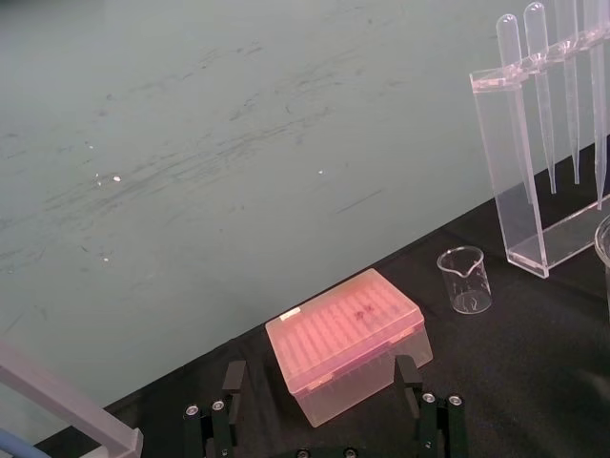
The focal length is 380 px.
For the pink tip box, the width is 11.5 cm.
